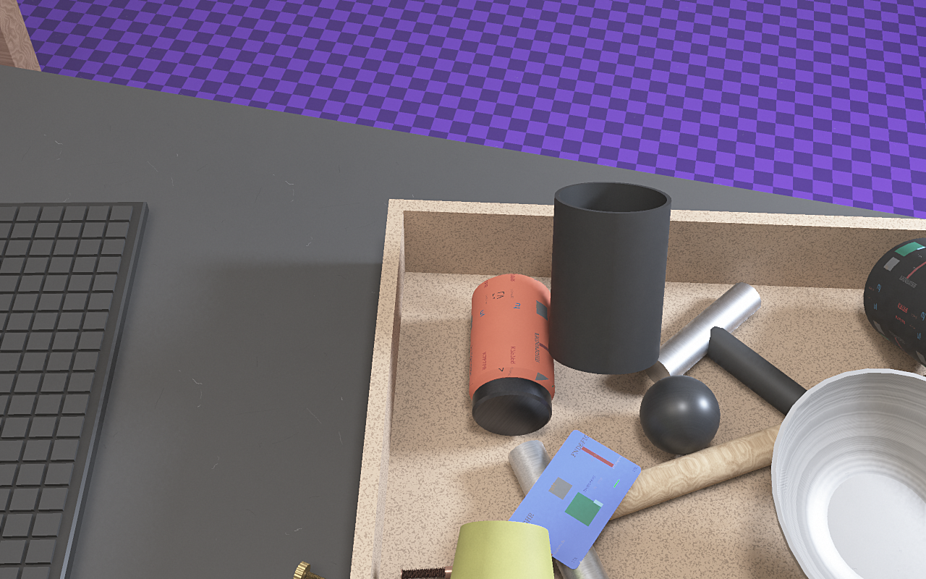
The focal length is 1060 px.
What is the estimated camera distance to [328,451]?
75.6 centimetres

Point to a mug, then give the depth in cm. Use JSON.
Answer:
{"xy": [608, 276], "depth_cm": 69.1}

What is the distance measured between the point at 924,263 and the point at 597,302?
252mm

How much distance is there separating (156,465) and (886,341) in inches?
22.12

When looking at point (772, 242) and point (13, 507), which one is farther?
point (772, 242)

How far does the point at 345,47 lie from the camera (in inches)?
82.63

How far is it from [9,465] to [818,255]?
0.620 meters

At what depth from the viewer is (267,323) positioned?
829 millimetres

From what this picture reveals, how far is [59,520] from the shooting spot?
2.291ft

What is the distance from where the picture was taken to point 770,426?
75.4 cm

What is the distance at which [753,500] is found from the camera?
0.736 metres

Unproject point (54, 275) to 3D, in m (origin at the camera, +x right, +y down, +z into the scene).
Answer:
(-0.323, -0.011, 0.833)

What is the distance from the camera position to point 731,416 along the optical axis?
78.1 cm

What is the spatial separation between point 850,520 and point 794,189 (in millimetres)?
1300

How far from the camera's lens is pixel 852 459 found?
0.683 metres

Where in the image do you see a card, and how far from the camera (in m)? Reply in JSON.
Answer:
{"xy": [577, 496], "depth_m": 0.701}

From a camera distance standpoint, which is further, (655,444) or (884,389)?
(655,444)

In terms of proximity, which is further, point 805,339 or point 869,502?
point 805,339

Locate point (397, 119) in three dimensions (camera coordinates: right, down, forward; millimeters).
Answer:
(-122, -317, 1965)
